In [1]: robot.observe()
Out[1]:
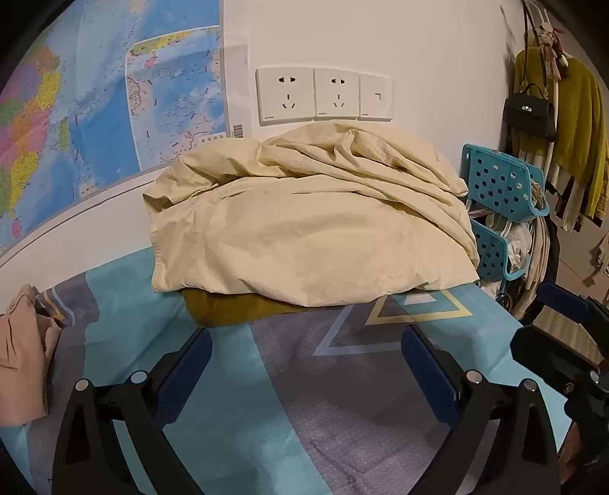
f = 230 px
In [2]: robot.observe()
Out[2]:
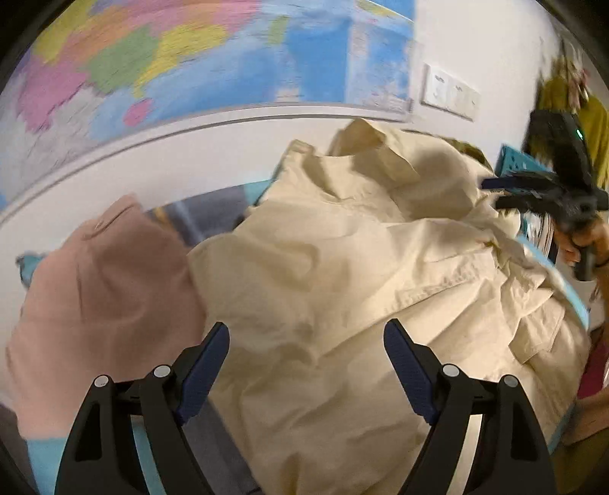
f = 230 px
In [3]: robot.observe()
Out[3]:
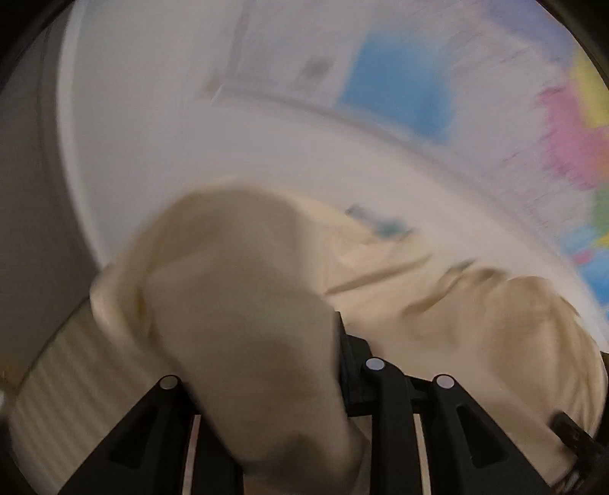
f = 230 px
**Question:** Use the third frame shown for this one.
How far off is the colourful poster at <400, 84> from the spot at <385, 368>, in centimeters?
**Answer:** approx 21.9 centimetres

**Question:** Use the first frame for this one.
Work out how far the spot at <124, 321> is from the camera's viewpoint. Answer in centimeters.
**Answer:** Maybe 26.6 centimetres.

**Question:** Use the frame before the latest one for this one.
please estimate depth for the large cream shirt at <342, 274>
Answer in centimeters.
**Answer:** I'd say 17.5 centimetres.

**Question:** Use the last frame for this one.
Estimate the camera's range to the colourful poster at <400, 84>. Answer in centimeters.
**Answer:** The depth is 15.3 centimetres.

